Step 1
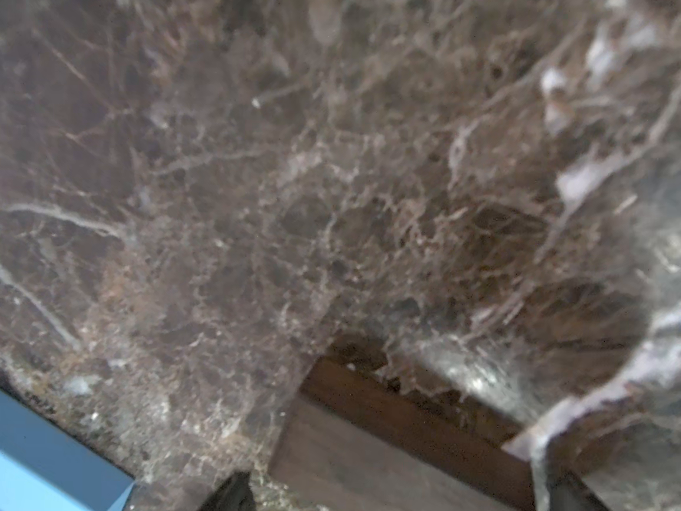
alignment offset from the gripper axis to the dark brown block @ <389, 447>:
0.3 centimeters to the left and 1.6 centimeters up
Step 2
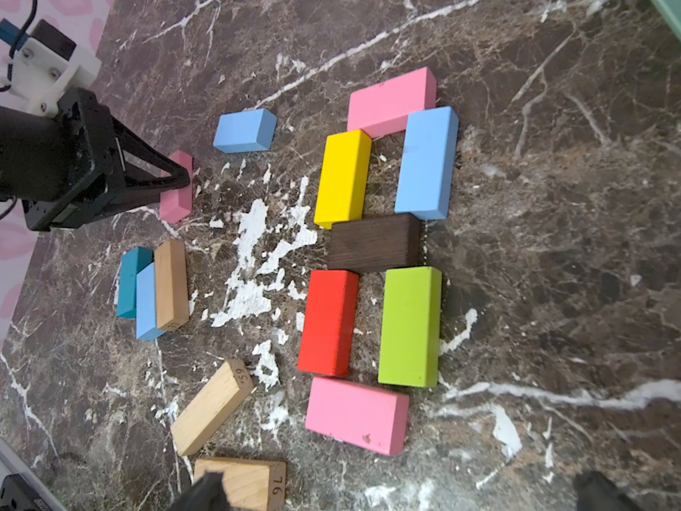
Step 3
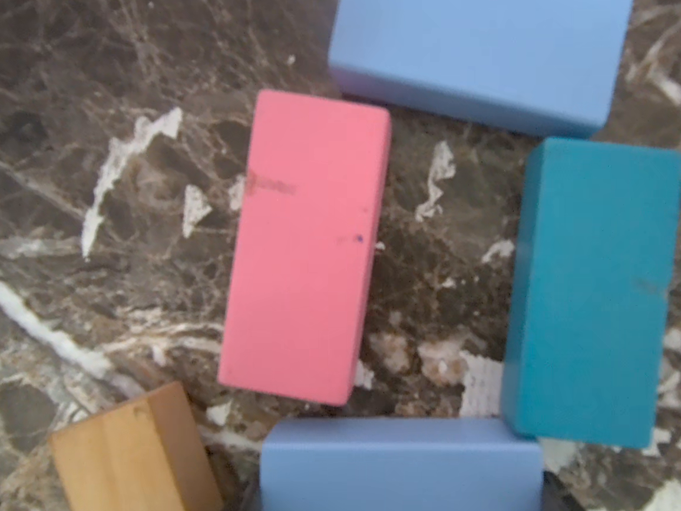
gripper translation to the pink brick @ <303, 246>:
2.1 centimeters to the left, 5.4 centimeters up and 1.5 centimeters forward
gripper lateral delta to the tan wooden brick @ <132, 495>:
5.9 centimeters to the left
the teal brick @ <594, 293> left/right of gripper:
right
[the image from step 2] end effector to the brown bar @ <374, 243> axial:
16.0 centimeters
